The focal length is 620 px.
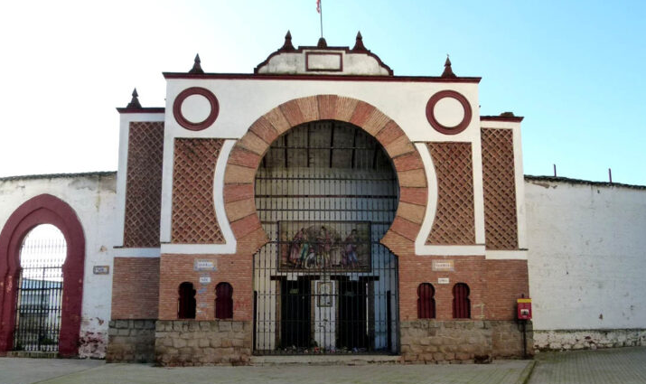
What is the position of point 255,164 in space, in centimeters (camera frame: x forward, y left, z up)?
(1270, 138, 55)

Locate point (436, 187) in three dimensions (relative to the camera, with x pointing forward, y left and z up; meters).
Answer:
(12.66, -2.33, 0.09)

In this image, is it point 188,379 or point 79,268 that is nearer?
point 188,379

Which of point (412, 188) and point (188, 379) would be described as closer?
point (188, 379)

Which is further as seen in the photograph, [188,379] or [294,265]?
[294,265]

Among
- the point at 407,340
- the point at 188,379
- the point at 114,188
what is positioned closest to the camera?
the point at 188,379

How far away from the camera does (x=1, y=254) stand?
566 inches

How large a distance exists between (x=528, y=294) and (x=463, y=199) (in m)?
2.46

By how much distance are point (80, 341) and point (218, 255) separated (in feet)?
13.4

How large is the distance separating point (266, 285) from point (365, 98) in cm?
504

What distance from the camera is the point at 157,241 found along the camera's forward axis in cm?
1303

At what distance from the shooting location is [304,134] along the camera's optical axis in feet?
46.0

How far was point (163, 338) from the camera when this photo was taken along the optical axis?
12.0 metres

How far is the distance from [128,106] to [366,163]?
5561mm

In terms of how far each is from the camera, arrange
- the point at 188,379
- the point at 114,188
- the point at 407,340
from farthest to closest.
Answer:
the point at 114,188, the point at 407,340, the point at 188,379

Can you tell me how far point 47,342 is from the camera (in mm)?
14140

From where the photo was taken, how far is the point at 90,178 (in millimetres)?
14415

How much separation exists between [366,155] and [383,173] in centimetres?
62

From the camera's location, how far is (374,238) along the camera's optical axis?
14790 mm

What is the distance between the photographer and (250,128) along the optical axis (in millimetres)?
12788

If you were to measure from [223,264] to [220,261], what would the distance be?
8 cm

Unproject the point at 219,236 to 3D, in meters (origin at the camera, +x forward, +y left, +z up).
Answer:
(12.38, 2.07, -0.88)

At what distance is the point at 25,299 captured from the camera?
14.4 metres
